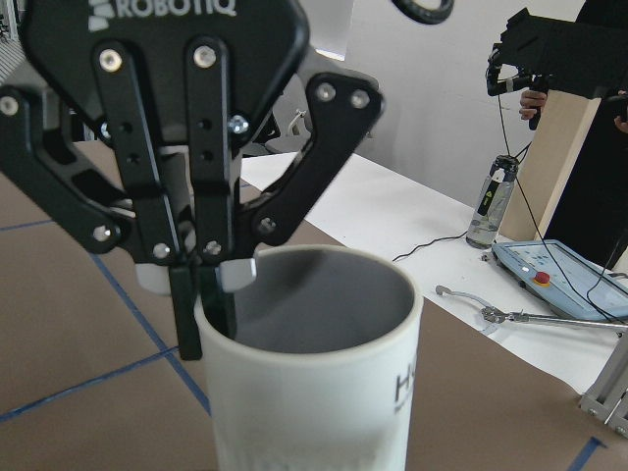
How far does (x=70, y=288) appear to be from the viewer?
649mm

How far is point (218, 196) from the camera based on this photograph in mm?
164

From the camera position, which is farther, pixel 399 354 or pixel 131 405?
pixel 131 405

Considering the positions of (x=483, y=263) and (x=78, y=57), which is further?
(x=483, y=263)

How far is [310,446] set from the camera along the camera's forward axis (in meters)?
0.169

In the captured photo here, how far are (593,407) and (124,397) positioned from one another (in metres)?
0.555

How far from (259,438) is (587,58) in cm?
116.3

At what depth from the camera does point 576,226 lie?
1472 mm

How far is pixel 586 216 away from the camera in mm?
1446

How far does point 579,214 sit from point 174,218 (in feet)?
5.158

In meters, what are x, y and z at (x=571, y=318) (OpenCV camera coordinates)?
(0.502, 0.165, 0.887)

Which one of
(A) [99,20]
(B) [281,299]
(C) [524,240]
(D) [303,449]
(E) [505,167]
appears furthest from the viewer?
(C) [524,240]

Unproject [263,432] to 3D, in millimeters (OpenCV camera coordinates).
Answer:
(-19, 74, 170)

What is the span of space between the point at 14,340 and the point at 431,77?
2.674m

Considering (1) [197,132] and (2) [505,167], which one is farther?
(2) [505,167]

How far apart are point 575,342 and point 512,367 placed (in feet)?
1.080

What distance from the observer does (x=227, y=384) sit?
171 mm

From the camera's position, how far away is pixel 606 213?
1405mm

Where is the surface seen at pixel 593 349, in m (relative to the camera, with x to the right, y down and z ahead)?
(0.524, 0.219, 0.854)

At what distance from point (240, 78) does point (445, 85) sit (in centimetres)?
279.4

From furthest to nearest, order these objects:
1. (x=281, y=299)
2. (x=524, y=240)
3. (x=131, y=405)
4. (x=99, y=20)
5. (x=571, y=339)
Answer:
(x=524, y=240) → (x=571, y=339) → (x=131, y=405) → (x=281, y=299) → (x=99, y=20)

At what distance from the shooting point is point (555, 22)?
105.4cm

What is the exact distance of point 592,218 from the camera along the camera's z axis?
4.714ft
